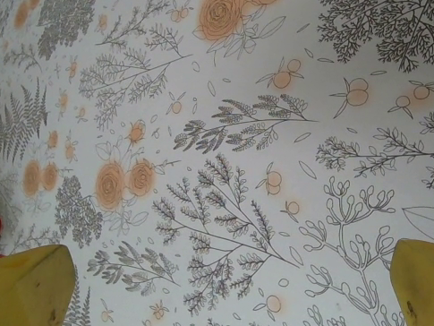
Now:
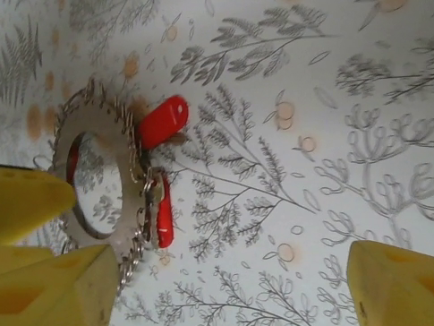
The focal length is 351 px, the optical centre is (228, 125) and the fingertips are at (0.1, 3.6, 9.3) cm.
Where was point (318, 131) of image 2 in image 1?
[301, 196]
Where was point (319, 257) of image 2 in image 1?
[302, 307]
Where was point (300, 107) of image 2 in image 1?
[286, 176]
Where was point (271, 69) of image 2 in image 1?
[263, 144]
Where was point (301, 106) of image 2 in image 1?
[287, 175]
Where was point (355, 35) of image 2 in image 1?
[330, 121]
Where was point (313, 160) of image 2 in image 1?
[297, 221]
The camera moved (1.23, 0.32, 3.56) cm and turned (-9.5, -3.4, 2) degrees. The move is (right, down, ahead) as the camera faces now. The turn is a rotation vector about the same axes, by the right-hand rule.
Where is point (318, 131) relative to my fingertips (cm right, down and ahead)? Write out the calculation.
Match in image 1: (301, 196)
Lens distortion: small
With the camera's turn undone = (301, 196) rotated by (9.5, 3.4, -2) degrees = (323, 135)
Parallax in x = 323 - 318 = 5 px, too small to triangulate
Estimated depth ≈ 16.1 cm
Right of the camera = (x - centre x) * depth / focal length = (318 - 228) * 16.1 / 351 = 4.1 cm
Down from the camera = (y - centre y) * depth / focal length = (131 - 125) * 16.1 / 351 = 0.3 cm
From the fingertips = (right, down, depth) - fingertips = (4.1, 0.3, 16.1) - (0.1, 3.6, 9.3) = (4.0, -3.3, 6.8) cm
Between the fingers? no
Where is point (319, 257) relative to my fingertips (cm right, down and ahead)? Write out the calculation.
Match in image 1: (302, 307)
Lens distortion: small
With the camera's turn undone = (302, 307) rotated by (9.5, 3.4, -2) degrees = (323, 238)
Parallax in y = 238 - 257 = -19 px
Pixels from centre = 238 - 125 = 113 px
Depth = (focal length * move down - pixels from centre * move ahead) / parallax = (351 * 0.32 - 113 * 3.56) / (-19) = (112.32 - 402.28) / (-19) = -289.96 / (-19) = 15.3 cm
Right of the camera = (x - centre x) * depth / focal length = (319 - 228) * 15.3 / 351 = 4.0 cm
Down from the camera = (y - centre y) * depth / focal length = (257 - 125) * 15.3 / 351 = 5.8 cm
From the fingertips = (right, down, depth) - fingertips = (4.0, 5.8, 15.3) - (0.1, 3.6, 9.3) = (3.9, 2.2, 6.0) cm
Between the fingers? no
